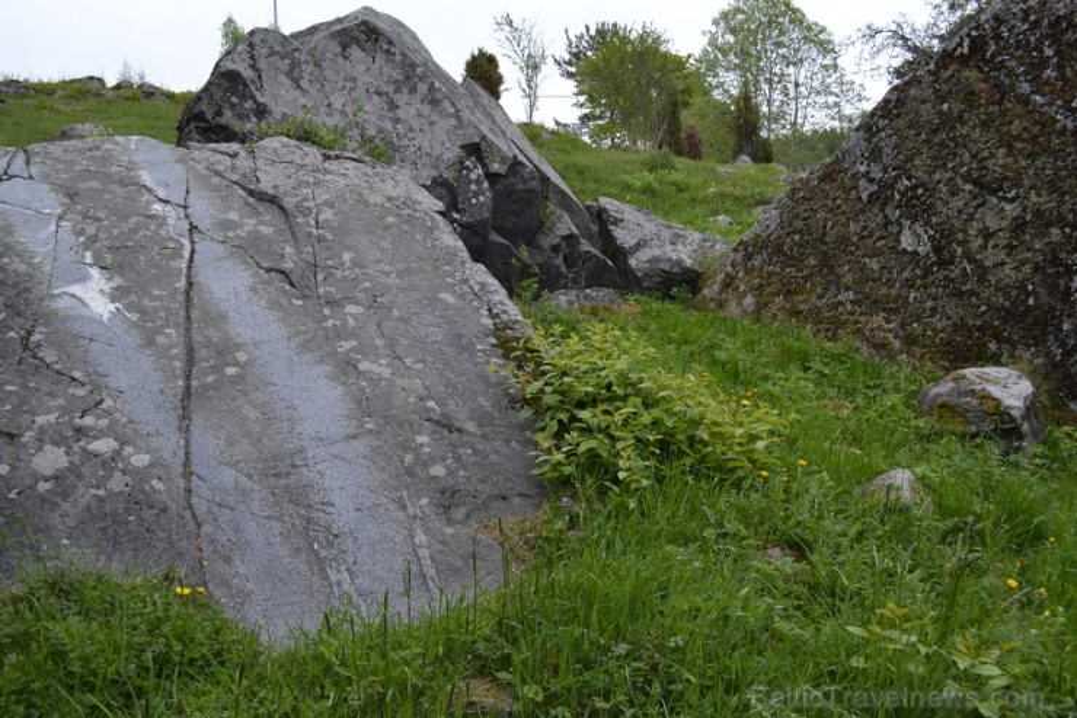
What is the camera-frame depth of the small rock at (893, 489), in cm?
401.2
